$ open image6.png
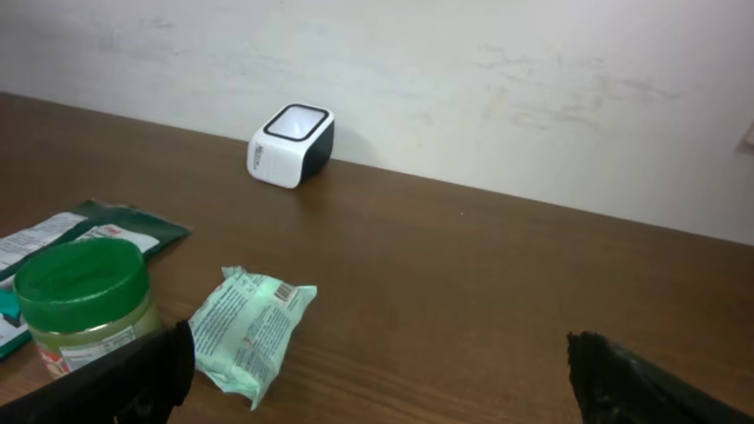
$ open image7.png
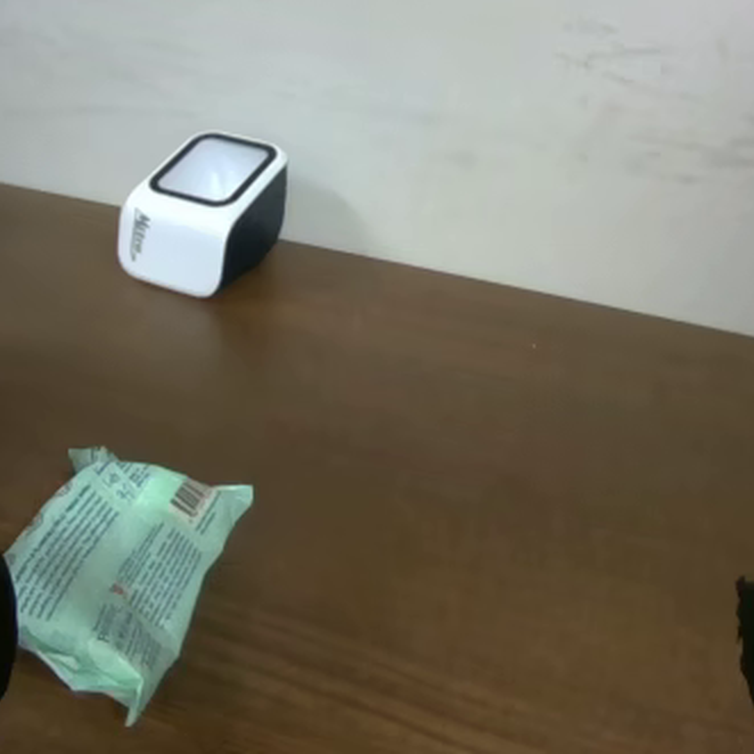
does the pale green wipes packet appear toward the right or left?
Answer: left
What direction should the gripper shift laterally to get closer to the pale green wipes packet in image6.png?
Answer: left
